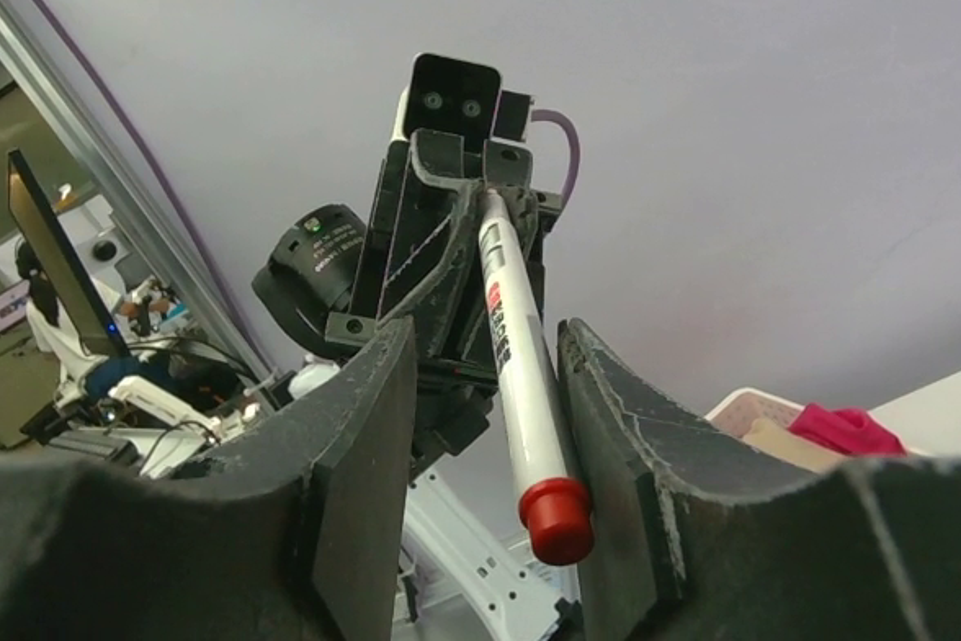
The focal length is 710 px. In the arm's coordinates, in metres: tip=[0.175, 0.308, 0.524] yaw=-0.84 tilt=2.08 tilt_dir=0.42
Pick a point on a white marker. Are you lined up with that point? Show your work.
White marker: at (551, 494)
Spot straight below the gripper: (488, 334)
Offset right in the picture ≈ 0.008 m
Offset up in the picture ≈ -0.050 m
Picture right, in the arm's axes = (cos(yaw), sin(yaw)) = (cos(-0.84), sin(-0.84)) = (0.667, -0.745)
Picture up, in the arm's axes = (-sin(yaw), cos(yaw)) = (0.745, 0.667)
Move = offset right * picture right + offset up * picture up = 0.008 * (0.667, -0.745) + (-0.050) * (0.745, 0.667) = (-0.032, -0.039) m
New position = tip + move = (0.175, 0.308) + (-0.032, -0.039) = (0.143, 0.269) m
Length of the move = sqrt((-0.032)^2 + (-0.039)^2) = 0.050 m
Lined up (within 0.02 m)? 0.050 >= 0.02, so no
